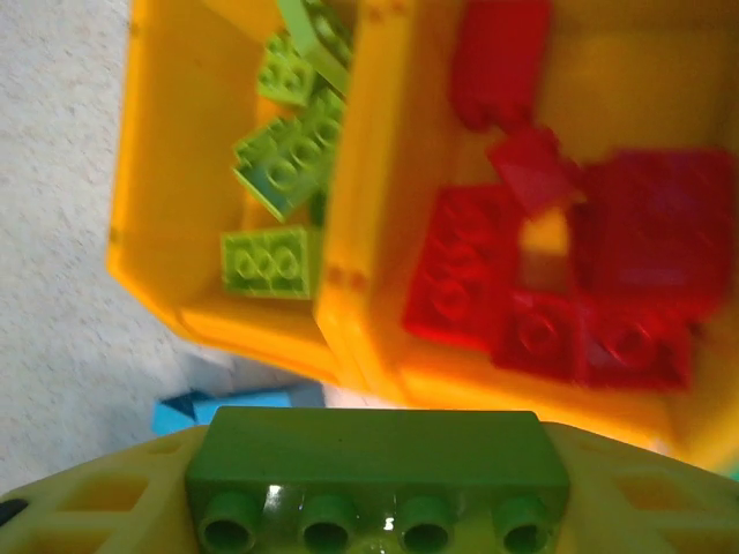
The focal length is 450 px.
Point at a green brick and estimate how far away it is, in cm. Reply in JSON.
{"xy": [390, 481], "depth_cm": 6.9}
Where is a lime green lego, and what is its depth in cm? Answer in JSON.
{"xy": [321, 39], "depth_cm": 17.9}
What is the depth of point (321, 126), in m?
0.22
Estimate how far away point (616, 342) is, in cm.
14.7
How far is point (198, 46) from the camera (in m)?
0.21
